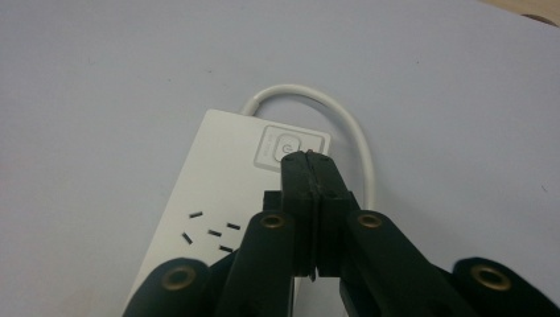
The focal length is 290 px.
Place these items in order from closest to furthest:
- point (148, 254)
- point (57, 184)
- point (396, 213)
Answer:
point (148, 254), point (396, 213), point (57, 184)

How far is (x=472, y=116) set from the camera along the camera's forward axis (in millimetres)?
200

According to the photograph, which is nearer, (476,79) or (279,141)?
(279,141)

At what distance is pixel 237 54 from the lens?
0.237m

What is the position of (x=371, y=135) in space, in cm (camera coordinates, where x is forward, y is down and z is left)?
(20.1, -1.6, -6.4)

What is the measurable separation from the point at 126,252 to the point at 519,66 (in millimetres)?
306

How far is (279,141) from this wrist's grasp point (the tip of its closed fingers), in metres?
0.065

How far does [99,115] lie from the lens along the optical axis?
0.225 metres

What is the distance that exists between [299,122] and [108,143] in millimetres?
143

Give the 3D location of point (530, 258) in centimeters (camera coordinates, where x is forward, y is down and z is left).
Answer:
(16.4, 5.8, -14.5)

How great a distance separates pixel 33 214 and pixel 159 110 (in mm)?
111

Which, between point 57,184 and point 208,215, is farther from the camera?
point 57,184

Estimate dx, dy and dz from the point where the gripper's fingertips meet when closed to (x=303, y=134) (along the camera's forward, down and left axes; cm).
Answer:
(6.3, -2.1, -0.6)

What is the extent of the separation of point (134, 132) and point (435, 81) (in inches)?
9.03

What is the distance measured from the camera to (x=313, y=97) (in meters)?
0.205

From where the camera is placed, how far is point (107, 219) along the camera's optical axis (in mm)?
192

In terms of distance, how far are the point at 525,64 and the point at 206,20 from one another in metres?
0.257

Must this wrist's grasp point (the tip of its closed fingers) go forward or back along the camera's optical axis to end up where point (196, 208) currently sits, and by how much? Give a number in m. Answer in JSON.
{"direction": "forward", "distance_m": 0.053}

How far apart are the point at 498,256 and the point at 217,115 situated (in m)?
0.190

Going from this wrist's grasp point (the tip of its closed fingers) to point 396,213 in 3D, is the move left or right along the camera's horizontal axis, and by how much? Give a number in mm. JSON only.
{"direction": "right", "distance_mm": 65}

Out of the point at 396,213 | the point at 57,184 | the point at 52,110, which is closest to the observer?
the point at 396,213

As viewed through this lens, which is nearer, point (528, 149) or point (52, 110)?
point (528, 149)

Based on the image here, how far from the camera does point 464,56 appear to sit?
8.62 inches

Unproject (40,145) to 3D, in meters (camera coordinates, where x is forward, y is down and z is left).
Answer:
(0.219, -0.009, 0.184)

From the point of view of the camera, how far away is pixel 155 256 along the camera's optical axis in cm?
15.7

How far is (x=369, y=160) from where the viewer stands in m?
0.173

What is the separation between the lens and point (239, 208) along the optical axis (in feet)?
0.535
